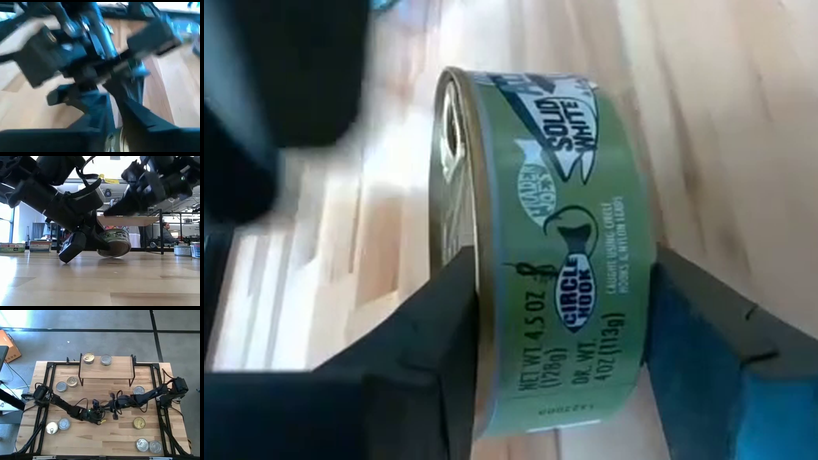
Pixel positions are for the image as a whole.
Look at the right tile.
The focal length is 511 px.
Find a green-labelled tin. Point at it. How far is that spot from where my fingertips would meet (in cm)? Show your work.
Where the fingertips would meet: at (562, 272), depth ≈ 11.0 cm
Green-labelled tin: at (550, 250), depth ≈ 8.6 cm
Ahead = object depth − fingertip depth = 8.6 − 11.0 = -2.4 cm
Right of the fingertips ≈ -0.4 cm
Down from the fingertips ≈ -0.8 cm
Distance = √(ahead² + right² + down²) = √((-2.4)² + (-0.4)² + (-0.8)²) = 2.6 cm
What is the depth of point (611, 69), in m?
0.161
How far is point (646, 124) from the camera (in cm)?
14.5
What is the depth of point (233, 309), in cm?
36.0
